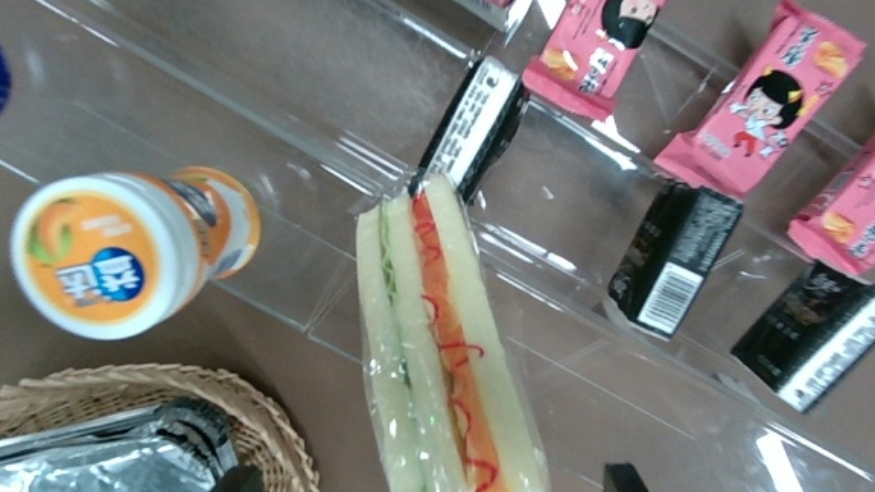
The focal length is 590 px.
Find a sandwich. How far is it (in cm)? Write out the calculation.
Pixel: (443, 383)
Opposite edges: (367, 393), (506, 353)
Size in the image = sqrt((506 - 367)**2 + (393 - 353)**2) = 145 px
Actual size ~ 5.3 cm
Distance = focal length * actual size / size in the image = 590 * 5.3 / 145 = 21.6 cm
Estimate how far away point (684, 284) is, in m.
0.284
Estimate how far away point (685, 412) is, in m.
0.447
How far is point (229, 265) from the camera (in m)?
0.247
